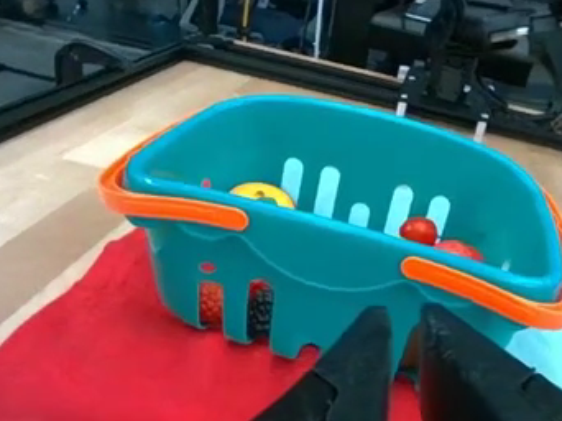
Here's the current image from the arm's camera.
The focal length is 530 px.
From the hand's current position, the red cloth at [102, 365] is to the left.
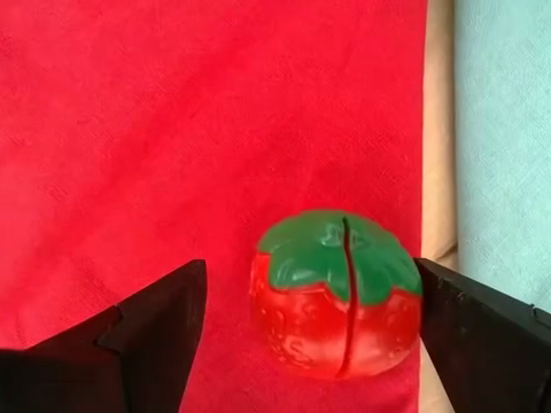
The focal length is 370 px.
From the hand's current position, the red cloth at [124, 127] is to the left.
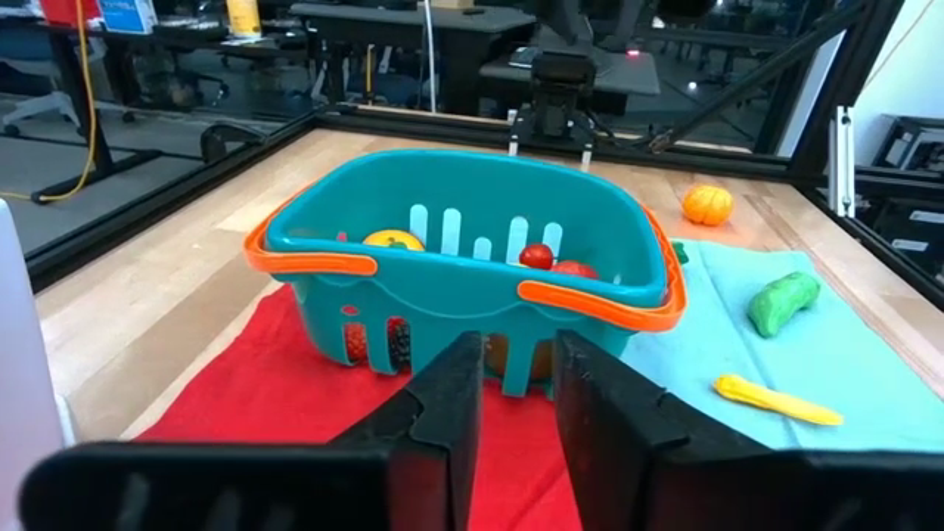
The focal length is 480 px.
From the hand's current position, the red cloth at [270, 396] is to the left.
